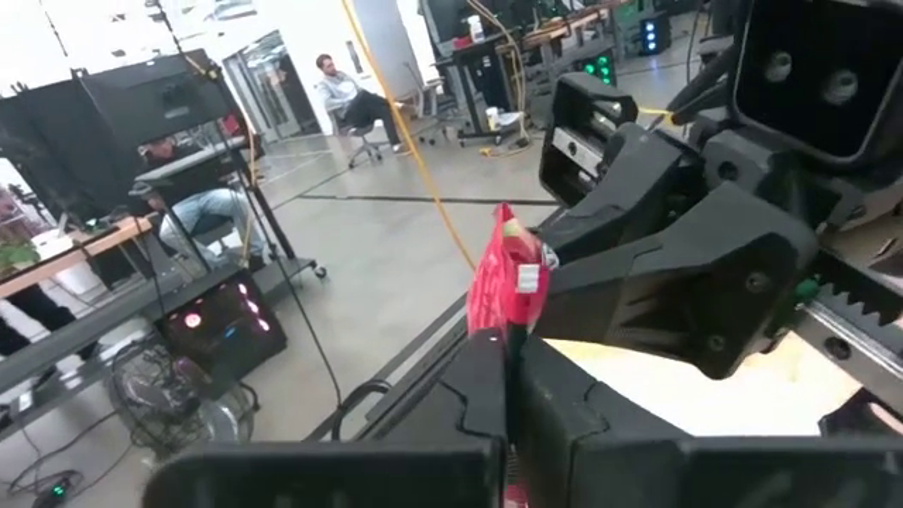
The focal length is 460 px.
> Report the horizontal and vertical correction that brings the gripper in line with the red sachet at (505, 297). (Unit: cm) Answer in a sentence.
The sideways and vertical offset from the gripper's axis to the red sachet at (505, 297) is 0.2cm to the right and 1.1cm up.
